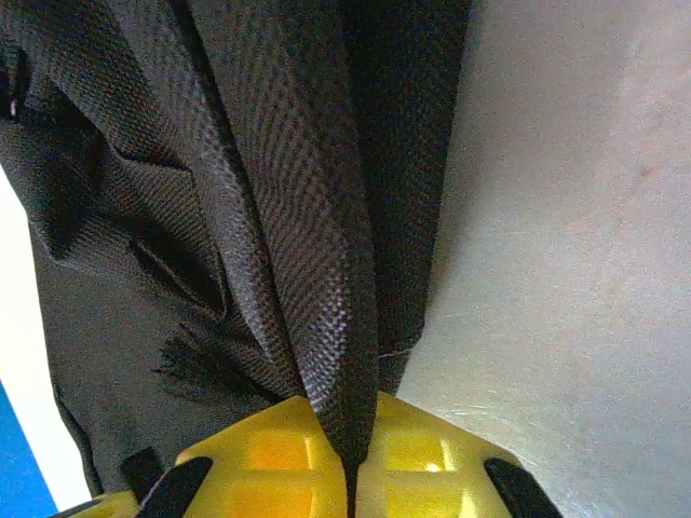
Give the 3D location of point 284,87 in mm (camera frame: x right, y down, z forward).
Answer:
(-8, -24, 60)

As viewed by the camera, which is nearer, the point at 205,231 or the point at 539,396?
the point at 539,396

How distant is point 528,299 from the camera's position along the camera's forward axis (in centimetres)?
8.1

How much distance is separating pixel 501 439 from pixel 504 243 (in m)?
0.047

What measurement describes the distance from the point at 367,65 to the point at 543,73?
2.7 centimetres

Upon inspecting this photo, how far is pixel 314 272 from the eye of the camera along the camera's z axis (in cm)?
7.1

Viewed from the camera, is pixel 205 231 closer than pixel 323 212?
No

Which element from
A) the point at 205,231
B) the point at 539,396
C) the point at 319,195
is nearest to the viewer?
the point at 319,195

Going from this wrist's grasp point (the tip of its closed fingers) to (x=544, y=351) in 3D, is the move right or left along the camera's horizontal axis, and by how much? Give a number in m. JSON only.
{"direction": "right", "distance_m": 0.038}

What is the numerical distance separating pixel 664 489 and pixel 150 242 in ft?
0.458

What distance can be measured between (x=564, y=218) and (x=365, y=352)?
4.0 centimetres

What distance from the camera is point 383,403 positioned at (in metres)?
0.083

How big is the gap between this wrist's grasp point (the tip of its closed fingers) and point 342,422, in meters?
0.021

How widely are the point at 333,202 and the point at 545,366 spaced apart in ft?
0.178

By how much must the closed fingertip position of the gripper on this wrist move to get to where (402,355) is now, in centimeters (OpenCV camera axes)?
(1.3, -0.9, 1.3)

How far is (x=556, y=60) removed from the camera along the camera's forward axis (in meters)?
0.063

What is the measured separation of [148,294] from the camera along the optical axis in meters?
0.154

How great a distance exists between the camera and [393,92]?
7.1 cm

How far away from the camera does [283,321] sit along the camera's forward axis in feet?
0.273

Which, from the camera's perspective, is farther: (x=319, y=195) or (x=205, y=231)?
(x=205, y=231)

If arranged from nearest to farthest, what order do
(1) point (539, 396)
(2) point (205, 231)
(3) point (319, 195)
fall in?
1. (3) point (319, 195)
2. (1) point (539, 396)
3. (2) point (205, 231)

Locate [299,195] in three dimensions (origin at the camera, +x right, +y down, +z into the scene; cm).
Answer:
(-0.7, -1.0, 6.7)

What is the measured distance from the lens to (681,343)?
0.215ft

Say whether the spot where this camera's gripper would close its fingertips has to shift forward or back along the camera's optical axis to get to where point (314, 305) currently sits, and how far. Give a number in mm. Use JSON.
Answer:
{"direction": "back", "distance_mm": 21}

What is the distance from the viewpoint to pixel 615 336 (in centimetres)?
7.2

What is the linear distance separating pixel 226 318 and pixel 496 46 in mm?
99

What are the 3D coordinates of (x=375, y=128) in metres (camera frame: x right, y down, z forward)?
(0.006, -0.023, 0.074)
